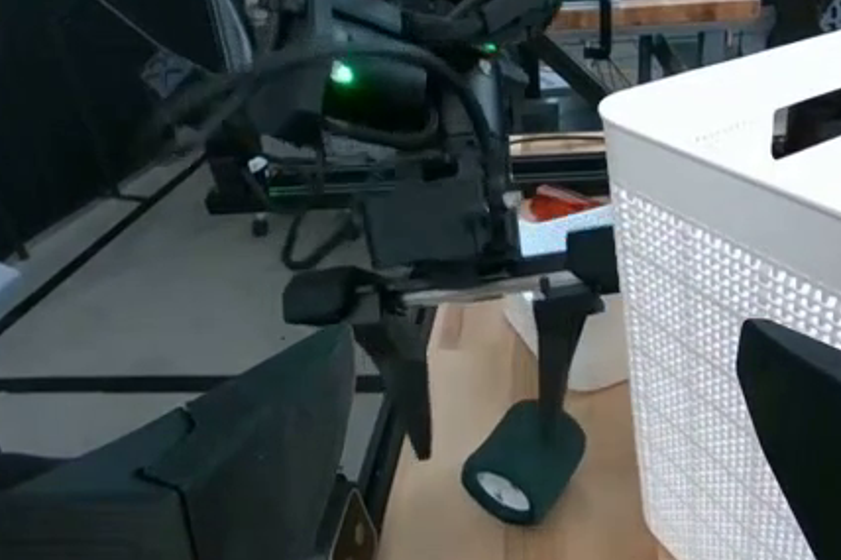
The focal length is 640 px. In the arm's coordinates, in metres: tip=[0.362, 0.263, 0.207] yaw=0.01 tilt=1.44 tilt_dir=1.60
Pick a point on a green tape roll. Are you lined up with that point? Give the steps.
Green tape roll: at (521, 462)
Where the gripper would land if it went straight down: below the picture
Offset right in the picture ≈ -0.025 m
Offset up in the picture ≈ 0.141 m
Picture right, in the arm's axes = (cos(yaw), sin(yaw)) = (cos(0.01), sin(0.01)) = (1.000, 0.010)
Picture up, in the arm's axes = (-sin(yaw), cos(yaw)) = (-0.010, 1.000)
Move = offset right × picture right + offset up × picture up = -0.025 × (1.000, 0.010) + 0.141 × (-0.010, 1.000) = (-0.026, 0.141) m
New position = tip + move = (0.362, 0.263) + (-0.026, 0.141) = (0.336, 0.404) m
Length of the move = √((-0.026)² + 0.141²) = 0.143 m
Lined up (within 0.02 m)? 0.143 ≥ 0.02, so no
